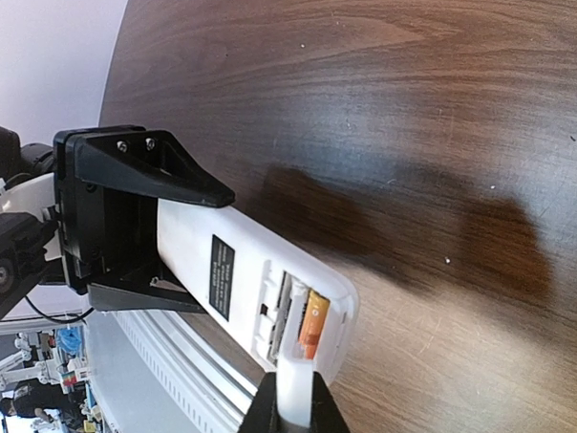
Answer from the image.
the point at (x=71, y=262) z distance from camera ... 6.5 inches
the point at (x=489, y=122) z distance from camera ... 5.2 inches
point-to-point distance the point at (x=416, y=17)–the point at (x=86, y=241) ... 8.8 inches
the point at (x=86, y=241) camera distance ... 6.0 inches
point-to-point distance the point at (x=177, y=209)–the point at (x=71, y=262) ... 3.2 inches
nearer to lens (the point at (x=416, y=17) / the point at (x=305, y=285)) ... The point at (x=305, y=285)
